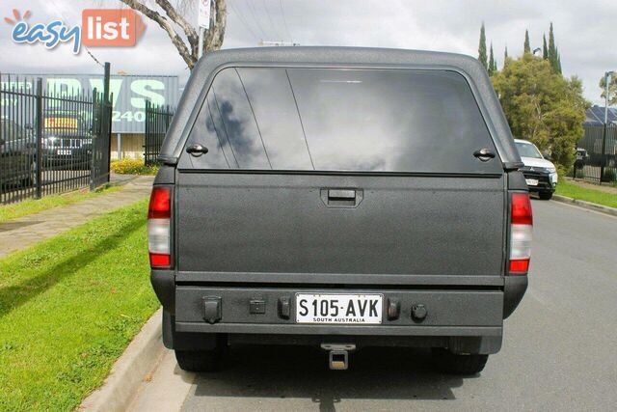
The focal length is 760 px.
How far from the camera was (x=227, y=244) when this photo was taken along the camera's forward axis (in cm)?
387

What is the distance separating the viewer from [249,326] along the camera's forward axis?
3949 mm

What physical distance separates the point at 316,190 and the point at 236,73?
87cm

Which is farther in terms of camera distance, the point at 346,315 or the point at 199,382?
the point at 199,382

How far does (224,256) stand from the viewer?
3.88 metres

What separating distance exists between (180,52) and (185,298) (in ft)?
49.8

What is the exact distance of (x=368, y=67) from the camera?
427 centimetres

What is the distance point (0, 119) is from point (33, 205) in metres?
1.75

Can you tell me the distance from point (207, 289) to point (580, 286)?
5719mm

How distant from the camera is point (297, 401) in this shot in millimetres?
4586

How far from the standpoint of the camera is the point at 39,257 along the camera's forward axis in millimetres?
8164

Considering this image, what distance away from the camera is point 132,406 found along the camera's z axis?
4449 millimetres

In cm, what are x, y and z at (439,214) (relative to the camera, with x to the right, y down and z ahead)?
(66, 4, 388)

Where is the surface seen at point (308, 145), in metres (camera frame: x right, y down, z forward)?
(0.00, -0.32, 4.02)

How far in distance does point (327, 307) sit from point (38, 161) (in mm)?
11818

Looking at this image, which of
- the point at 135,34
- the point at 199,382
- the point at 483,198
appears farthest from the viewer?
the point at 135,34

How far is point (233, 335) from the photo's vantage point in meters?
4.12

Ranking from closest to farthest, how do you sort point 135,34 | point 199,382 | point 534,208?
1. point 199,382
2. point 534,208
3. point 135,34

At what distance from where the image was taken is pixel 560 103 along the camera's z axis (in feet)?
96.7

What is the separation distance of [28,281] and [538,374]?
454cm

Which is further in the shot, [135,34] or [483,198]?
[135,34]

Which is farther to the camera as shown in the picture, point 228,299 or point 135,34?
point 135,34

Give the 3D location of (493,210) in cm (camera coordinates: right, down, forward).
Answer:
(94, 2, 389)
